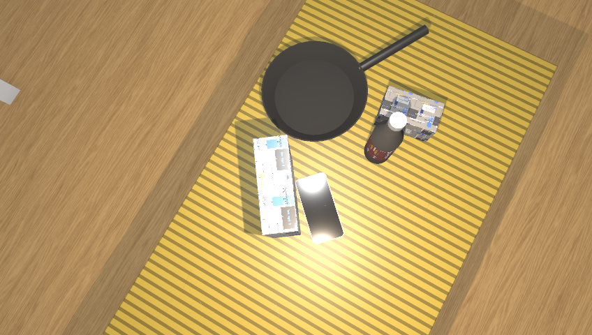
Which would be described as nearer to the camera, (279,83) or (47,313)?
(279,83)

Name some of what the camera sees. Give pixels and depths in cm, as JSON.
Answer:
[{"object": "bottle", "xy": [385, 138], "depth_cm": 77.2}, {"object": "phone", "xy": [319, 208], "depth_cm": 91.0}, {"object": "box", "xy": [276, 187], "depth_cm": 70.6}]

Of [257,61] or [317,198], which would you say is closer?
[317,198]

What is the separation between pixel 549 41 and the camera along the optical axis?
1668 millimetres

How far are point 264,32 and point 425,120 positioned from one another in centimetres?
105.2

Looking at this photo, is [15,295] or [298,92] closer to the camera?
[298,92]

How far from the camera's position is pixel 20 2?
1.79 m

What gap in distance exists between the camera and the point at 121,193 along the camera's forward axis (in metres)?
1.61

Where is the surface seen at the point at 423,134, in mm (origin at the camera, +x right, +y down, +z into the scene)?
(277, -72, 896)

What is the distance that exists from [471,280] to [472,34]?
0.92 metres

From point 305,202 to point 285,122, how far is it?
0.19 m

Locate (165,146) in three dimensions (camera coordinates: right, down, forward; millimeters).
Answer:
(-521, -85, 1640)

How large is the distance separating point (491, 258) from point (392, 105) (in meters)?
0.94

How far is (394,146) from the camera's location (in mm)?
790

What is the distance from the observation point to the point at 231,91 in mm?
1675

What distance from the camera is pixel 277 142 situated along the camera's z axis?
72.2cm

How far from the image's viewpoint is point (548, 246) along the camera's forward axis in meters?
1.51

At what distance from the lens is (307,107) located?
37.82 inches
